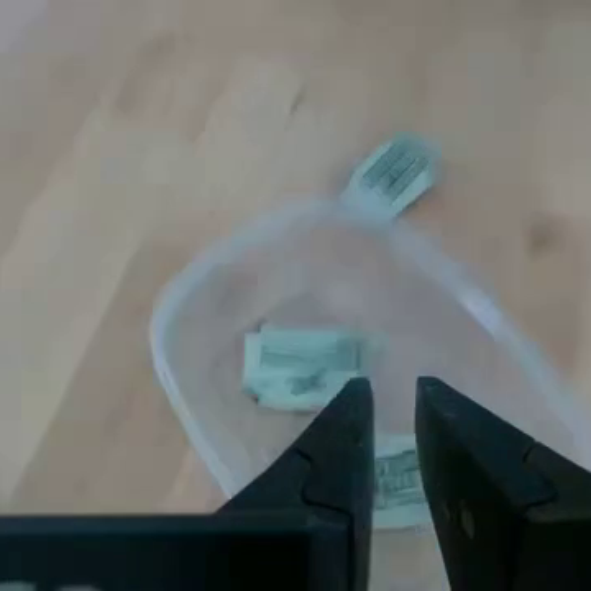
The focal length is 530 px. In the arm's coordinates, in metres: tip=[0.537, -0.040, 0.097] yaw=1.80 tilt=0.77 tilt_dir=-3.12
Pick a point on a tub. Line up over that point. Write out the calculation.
Tub: at (192, 312)
Spot straight below the gripper: (323, 450)
Offset right in the picture ≈ -0.050 m
Offset up in the picture ≈ 0.049 m
Picture right, in the arm's axes = (cos(yaw), sin(yaw)) = (cos(1.80), sin(1.80)) = (-0.227, 0.974)
Picture up, in the arm's axes = (-sin(yaw), cos(yaw)) = (-0.974, -0.227)
Move = offset right · picture right + offset up · picture up = -0.050 · (-0.227, 0.974) + 0.049 · (-0.974, -0.227) = (-0.036, -0.060) m
Goal = tip + move = (0.537, -0.040) + (-0.036, -0.060) = (0.501, -0.100) m
Distance to move = √((-0.036)² + (-0.060)²) = 0.070 m
Lined up to begin with (within 0.02 m)? 0.070 ≥ 0.02, so no
